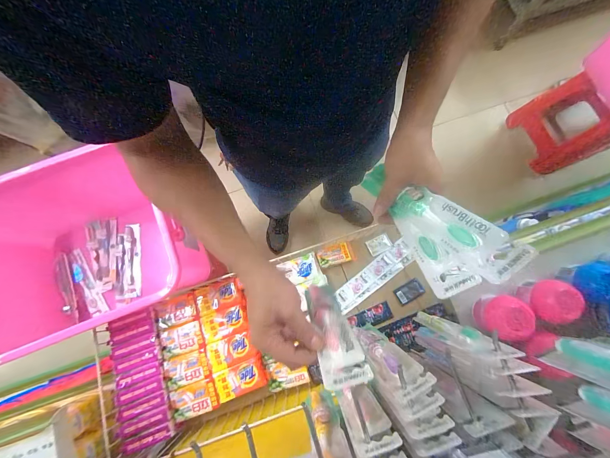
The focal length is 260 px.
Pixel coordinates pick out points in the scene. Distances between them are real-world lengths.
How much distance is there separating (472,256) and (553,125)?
1687 mm

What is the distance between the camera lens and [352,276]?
0.723 metres

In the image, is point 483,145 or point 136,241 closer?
point 136,241

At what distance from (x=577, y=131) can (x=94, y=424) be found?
2158 millimetres

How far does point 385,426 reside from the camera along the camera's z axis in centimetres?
28.9

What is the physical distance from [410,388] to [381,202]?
8.69 inches

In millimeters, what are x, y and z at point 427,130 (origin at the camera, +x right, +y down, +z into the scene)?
(155, -125, 330)

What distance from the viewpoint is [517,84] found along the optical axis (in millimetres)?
1466

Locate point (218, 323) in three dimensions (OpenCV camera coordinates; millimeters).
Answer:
(-214, 234, 645)

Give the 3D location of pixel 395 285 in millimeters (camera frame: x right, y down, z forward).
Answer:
(249, 156, 715)

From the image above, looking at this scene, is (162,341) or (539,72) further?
(539,72)

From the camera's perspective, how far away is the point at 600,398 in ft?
0.600

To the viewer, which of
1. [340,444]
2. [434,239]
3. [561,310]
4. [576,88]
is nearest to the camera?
[434,239]

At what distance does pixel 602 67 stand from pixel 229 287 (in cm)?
147.4

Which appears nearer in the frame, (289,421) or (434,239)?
(434,239)

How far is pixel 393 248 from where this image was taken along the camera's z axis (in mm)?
733

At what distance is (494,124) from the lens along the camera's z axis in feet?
5.082

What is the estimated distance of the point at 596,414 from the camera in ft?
0.605

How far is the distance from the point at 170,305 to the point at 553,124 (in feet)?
6.385

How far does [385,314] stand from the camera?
0.692m

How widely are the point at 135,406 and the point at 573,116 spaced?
6.880 ft

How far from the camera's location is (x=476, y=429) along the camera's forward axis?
267mm

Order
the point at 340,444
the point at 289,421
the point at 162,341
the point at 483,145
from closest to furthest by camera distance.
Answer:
the point at 340,444 → the point at 289,421 → the point at 162,341 → the point at 483,145
